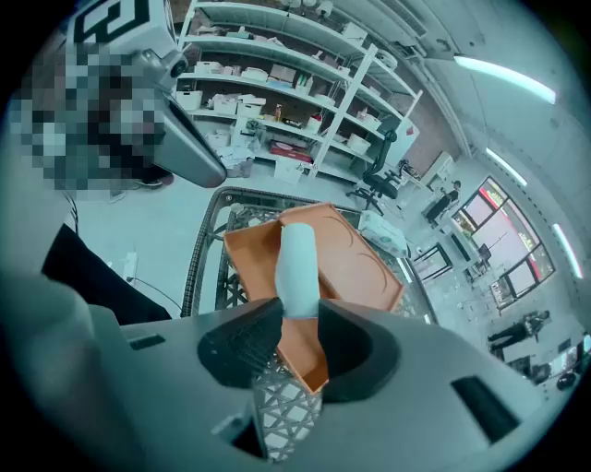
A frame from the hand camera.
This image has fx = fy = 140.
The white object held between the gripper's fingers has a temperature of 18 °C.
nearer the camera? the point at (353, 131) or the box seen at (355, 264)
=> the box seen at (355, 264)
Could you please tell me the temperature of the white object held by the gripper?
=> The white object's temperature is 18 °C.
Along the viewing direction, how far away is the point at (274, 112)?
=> 1.7 m
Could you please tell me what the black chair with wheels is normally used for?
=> Sitting on
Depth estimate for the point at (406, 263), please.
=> 0.4 m
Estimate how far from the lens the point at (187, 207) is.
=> 1.1 m
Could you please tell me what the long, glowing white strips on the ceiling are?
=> Ceiling lights
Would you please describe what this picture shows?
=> A gripper holds a white, rounded object over an open orange box on a crate, in a large room with stocked shelves, an office chair, people and windows.
